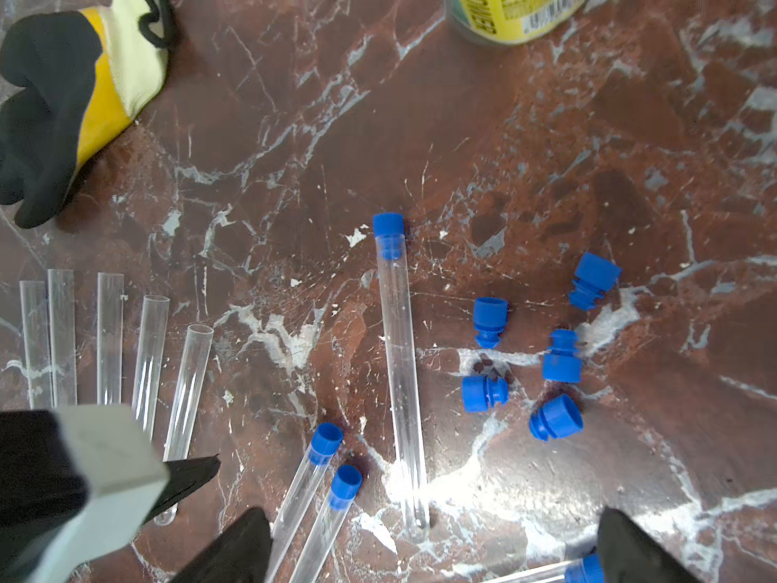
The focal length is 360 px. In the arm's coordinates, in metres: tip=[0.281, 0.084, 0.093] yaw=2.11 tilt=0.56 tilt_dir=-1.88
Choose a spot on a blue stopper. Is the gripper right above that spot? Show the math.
Blue stopper: at (599, 274)
Going straight down, the gripper lands at: (501, 420)
Offset right in the picture ≈ 0.041 m
Offset up in the picture ≈ 0.065 m
Picture right, in the arm's axes = (cos(yaw), sin(yaw)) = (cos(2.11), sin(2.11)) = (-0.513, 0.858)
Picture up, in the arm's axes = (-sin(yaw), cos(yaw)) = (-0.858, -0.513)
Move = offset right × picture right + offset up × picture up = 0.041 × (-0.513, 0.858) + 0.065 × (-0.858, -0.513) = (-0.077, 0.002) m
New position = tip + move = (0.281, 0.084) + (-0.077, 0.002) = (0.204, 0.086) m
Length of the move = √((-0.077)² + 0.002²) = 0.077 m
Lined up (within 0.02 m)? 0.077 ≥ 0.02, so no
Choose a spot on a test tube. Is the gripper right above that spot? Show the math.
Test tube: at (394, 287)
Going straight down, the gripper lands at: (501, 420)
Offset right in the picture ≈ -0.055 m
Offset up in the picture ≈ 0.061 m
Picture right, in the arm's axes = (cos(yaw), sin(yaw)) = (cos(2.11), sin(2.11)) = (-0.513, 0.858)
Picture up, in the arm's axes = (-sin(yaw), cos(yaw)) = (-0.858, -0.513)
Move = offset right × picture right + offset up × picture up = -0.055 × (-0.513, 0.858) + 0.061 × (-0.858, -0.513) = (-0.024, -0.078) m
New position = tip + move = (0.281, 0.084) + (-0.024, -0.078) = (0.257, 0.006) m
Length of the move = √((-0.024)² + (-0.078)²) = 0.082 m
Lined up (within 0.02 m)? 0.082 ≥ 0.02, so no
